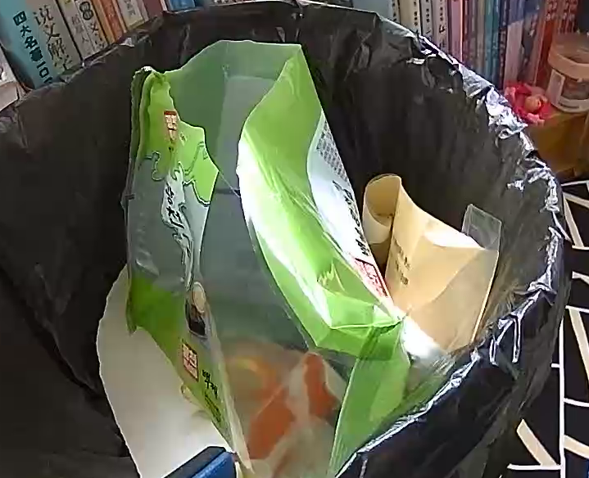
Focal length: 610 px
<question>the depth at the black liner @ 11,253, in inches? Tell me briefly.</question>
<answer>The camera is separated from the black liner @ 11,253 by 11 inches.</answer>
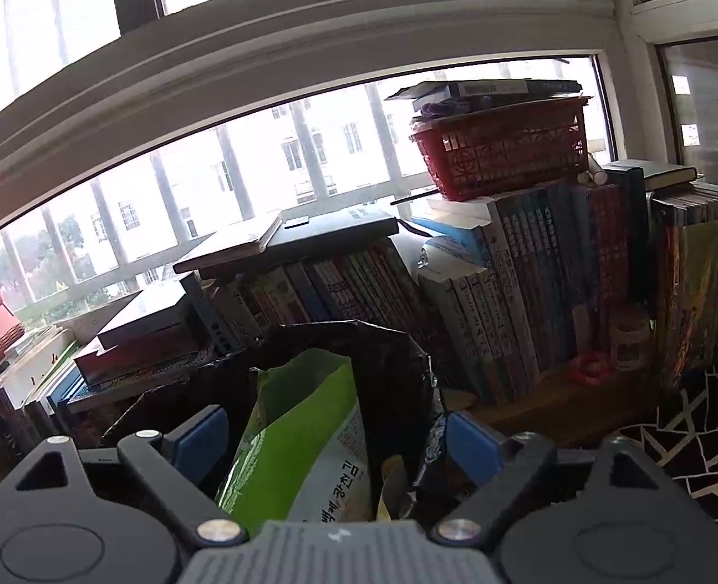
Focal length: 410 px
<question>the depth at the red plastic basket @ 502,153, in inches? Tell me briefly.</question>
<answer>The camera is separated from the red plastic basket @ 502,153 by 16 inches.</answer>
